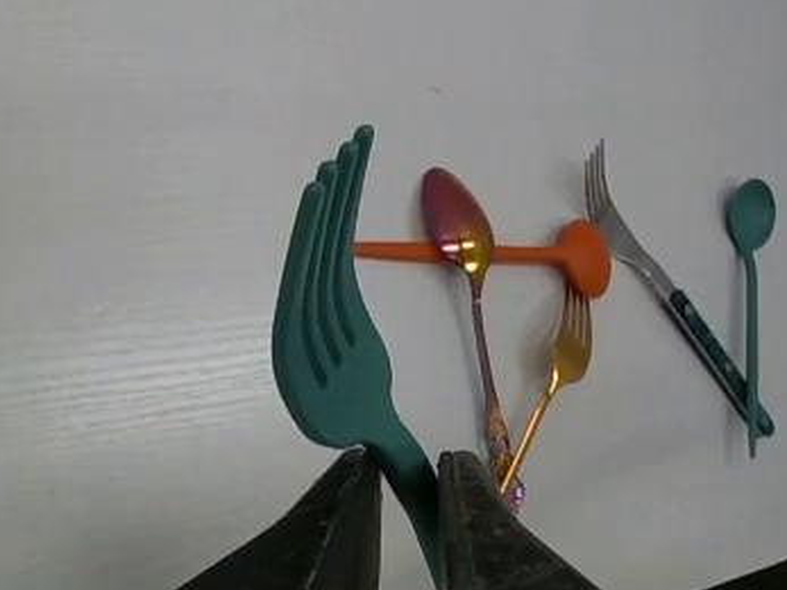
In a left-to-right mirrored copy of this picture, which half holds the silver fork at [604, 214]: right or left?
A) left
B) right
A)
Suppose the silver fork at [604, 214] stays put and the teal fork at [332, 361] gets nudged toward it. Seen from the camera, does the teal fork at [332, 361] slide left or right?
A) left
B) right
B)
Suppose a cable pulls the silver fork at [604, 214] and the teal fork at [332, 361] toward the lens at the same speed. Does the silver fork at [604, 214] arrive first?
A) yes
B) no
B)
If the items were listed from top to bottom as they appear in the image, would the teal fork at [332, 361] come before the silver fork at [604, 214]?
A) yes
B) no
B)
